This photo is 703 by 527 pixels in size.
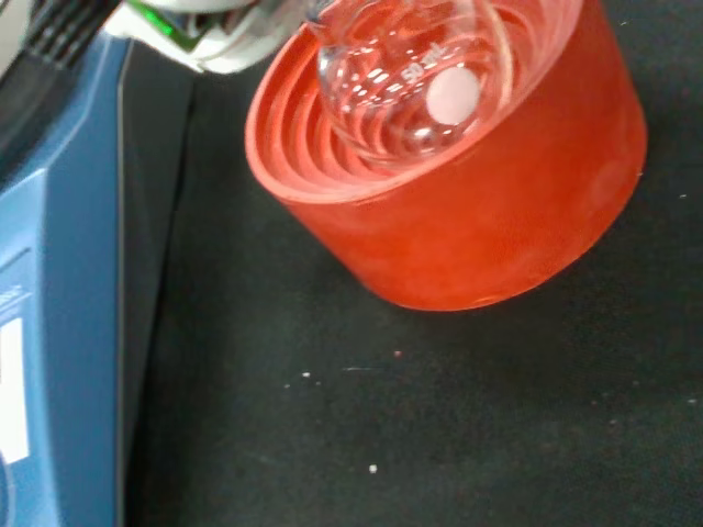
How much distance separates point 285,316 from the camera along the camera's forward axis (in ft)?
0.681

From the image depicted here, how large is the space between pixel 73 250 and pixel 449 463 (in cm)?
12.7

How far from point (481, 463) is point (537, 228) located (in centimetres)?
5.4

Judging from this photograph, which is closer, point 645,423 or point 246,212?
point 645,423

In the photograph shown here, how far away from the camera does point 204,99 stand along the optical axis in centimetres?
32.2

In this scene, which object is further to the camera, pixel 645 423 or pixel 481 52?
pixel 481 52

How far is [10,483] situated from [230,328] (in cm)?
7.4

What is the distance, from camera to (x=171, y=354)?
0.227m

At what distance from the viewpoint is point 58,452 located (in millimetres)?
172

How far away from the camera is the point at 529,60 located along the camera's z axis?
157mm

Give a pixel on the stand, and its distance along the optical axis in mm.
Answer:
(494,209), 145 mm

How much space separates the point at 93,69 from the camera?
10.04 inches

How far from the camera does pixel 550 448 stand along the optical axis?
0.141 metres

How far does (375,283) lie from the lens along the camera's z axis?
180 mm

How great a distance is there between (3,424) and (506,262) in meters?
0.138

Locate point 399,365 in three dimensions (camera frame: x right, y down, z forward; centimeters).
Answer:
(1.2, 2.6, 17.4)

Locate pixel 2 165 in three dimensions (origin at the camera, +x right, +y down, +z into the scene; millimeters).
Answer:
(-122, -35, 235)
